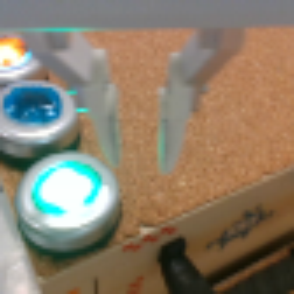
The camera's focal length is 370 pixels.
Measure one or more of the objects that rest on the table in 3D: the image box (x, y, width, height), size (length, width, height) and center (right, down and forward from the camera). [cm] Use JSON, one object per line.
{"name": "round silver button light", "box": [14, 150, 105, 102], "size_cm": [6.5, 6.4, 3.9], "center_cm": [-5.5, 4.3, 25.9]}

